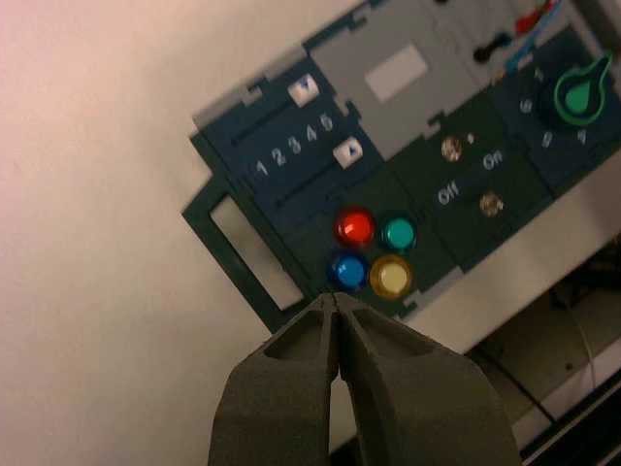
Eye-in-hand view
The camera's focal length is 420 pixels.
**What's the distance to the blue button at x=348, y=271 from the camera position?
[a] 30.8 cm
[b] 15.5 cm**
[a] 30.8 cm

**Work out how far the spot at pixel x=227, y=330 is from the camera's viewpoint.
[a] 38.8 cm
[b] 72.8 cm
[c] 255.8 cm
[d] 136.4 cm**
[a] 38.8 cm

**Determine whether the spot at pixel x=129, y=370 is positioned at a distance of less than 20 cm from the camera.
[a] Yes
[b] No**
[b] No

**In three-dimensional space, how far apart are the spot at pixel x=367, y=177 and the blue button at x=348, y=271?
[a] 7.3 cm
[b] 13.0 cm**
[a] 7.3 cm

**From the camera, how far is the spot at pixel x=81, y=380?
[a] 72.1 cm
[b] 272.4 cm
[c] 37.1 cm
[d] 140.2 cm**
[c] 37.1 cm

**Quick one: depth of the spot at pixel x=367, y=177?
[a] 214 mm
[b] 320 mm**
[b] 320 mm

